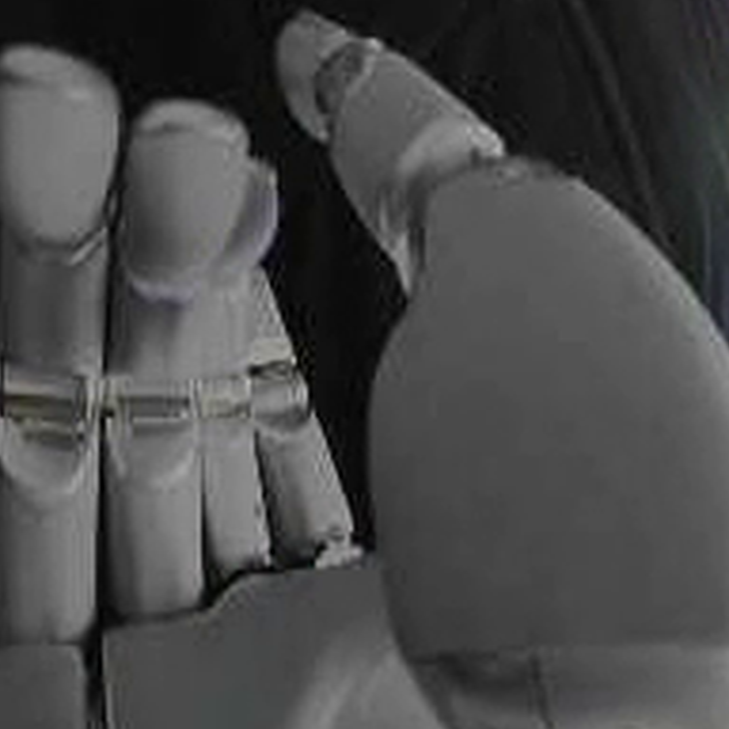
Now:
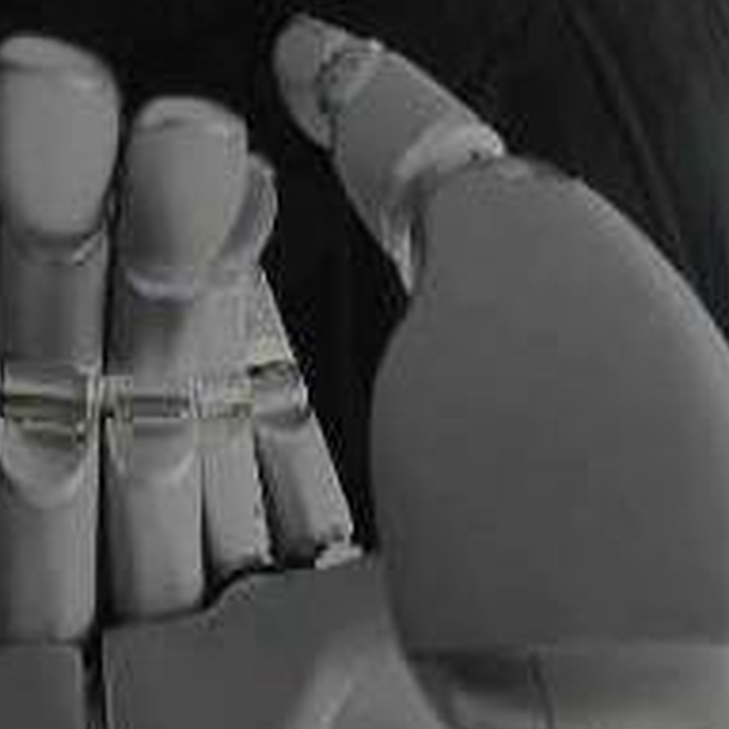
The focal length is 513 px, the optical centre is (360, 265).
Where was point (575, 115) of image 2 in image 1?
[555, 83]
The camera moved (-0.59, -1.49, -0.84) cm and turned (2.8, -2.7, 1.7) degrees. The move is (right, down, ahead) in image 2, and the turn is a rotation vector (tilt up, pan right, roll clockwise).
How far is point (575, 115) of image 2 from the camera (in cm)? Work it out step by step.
Match in image 1: (555, 83)
Lens distortion: too large to triangulate
Estimated depth ≈ 92.0 cm
